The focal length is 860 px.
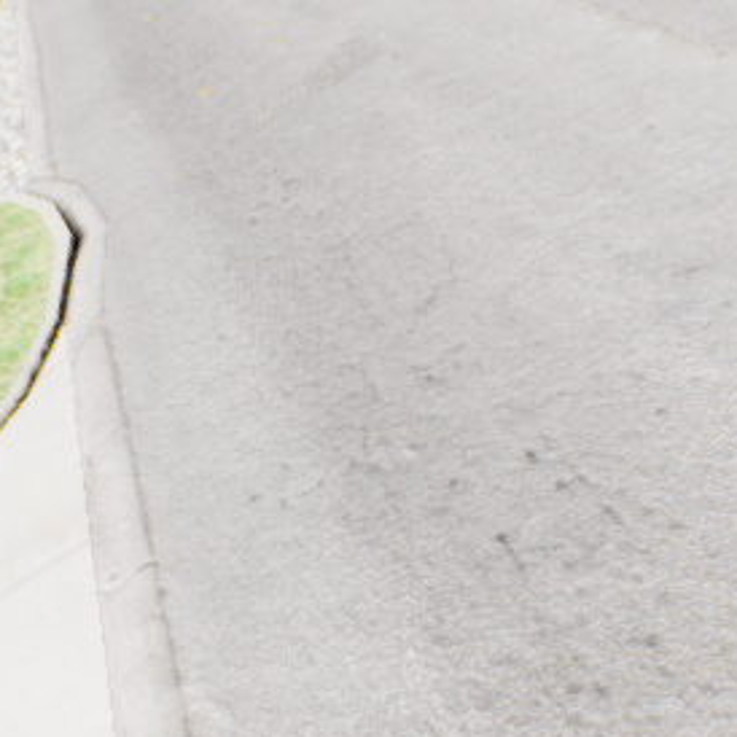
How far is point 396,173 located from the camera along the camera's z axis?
6304mm

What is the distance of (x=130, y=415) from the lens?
18.4ft

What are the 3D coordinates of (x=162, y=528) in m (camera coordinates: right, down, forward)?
(-1.16, 0.90, 4.65)

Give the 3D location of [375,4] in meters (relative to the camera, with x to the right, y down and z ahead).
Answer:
(0.01, -3.47, 8.76)

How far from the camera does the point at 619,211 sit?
16.3 feet

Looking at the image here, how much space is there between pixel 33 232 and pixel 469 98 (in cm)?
452

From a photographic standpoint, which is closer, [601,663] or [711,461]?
[601,663]

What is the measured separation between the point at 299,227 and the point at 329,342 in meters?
1.46

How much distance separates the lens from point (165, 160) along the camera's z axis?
8518mm

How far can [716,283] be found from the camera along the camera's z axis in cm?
428

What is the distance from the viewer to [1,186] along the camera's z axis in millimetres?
10238

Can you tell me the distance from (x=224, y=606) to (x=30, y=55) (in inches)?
507

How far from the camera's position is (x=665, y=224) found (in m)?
4.73

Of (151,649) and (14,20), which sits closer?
(151,649)

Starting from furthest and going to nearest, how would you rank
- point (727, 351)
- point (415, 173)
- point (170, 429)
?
point (415, 173)
point (170, 429)
point (727, 351)

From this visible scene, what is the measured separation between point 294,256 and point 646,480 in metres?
3.23

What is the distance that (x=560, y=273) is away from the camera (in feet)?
15.8

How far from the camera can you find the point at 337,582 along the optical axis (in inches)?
154

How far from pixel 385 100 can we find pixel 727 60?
260 centimetres

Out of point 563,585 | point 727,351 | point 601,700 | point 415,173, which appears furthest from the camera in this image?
point 415,173

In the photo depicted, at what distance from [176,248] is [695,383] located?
4434 mm

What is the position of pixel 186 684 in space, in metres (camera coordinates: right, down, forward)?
(-0.85, 1.48, 3.82)

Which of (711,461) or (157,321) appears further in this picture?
(157,321)
